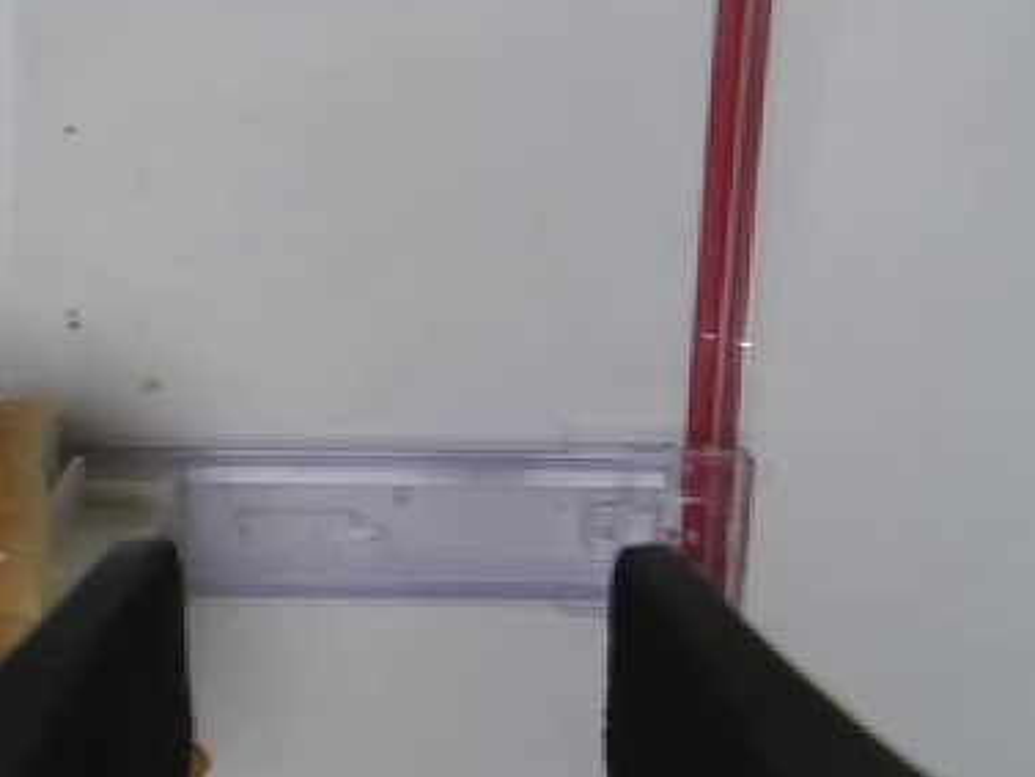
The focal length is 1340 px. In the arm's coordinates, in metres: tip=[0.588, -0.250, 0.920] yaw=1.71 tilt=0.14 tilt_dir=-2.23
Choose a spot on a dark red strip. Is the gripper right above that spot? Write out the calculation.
Dark red strip: at (731, 141)
Where the gripper would land: (466, 235)
Gap right in the image ≈ 0.050 m
Gap up in the image ≈ 0.019 m
Image right, in the arm's axes = (cos(yaw), sin(yaw)) = (cos(1.71), sin(1.71)) = (-0.139, 0.990)
Image up, in the arm's axes = (-sin(yaw), cos(yaw)) = (-0.990, -0.139)
Move = gap right · image right + gap up · image up = 0.050 · (-0.139, 0.990) + 0.019 · (-0.990, -0.139) = (-0.026, 0.047) m
Target = tip + move = (0.588, -0.250) + (-0.026, 0.047) = (0.562, -0.203) m
Length of the move = √((-0.026)² + 0.047²) = 0.054 m
Lined up (within 0.02 m)? 0.054 ≥ 0.02, so no
